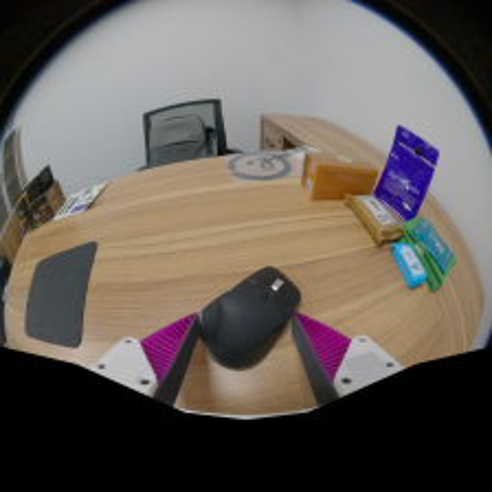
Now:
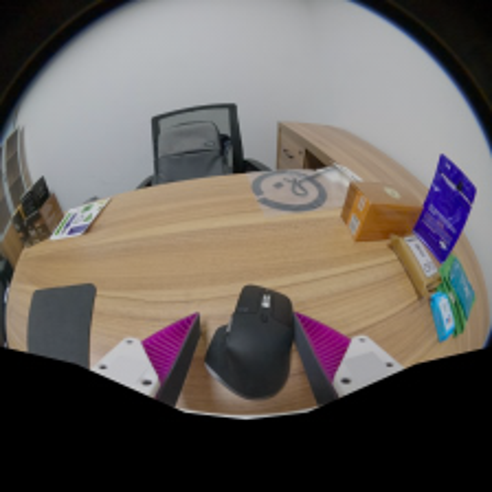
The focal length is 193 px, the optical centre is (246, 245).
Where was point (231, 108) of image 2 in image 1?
[216, 103]
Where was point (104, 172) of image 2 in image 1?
[97, 167]
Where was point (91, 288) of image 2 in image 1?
[93, 245]
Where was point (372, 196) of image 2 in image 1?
[321, 160]
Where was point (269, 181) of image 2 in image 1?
[242, 160]
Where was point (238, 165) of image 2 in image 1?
[222, 154]
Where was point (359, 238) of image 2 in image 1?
[314, 196]
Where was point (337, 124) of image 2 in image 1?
[318, 115]
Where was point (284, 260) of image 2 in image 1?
[247, 211]
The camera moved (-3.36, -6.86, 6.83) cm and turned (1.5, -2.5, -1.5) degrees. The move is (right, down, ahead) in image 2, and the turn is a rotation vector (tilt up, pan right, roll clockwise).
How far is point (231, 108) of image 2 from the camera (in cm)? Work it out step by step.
Same point in image 1: (216, 103)
Lens distortion: too large to triangulate
Depth ≈ 75.6 cm
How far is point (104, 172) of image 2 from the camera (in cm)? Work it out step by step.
Same point in image 1: (97, 167)
Lens distortion: too large to triangulate
Depth ≈ 129.3 cm
